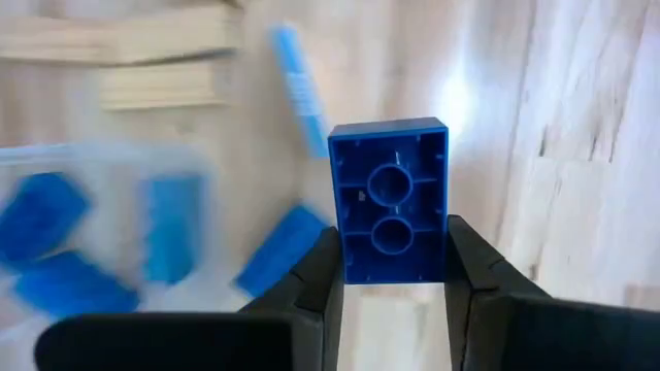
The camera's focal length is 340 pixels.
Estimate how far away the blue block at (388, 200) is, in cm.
8.9
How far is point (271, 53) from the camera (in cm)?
19.7
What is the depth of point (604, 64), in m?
0.17
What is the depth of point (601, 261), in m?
0.19
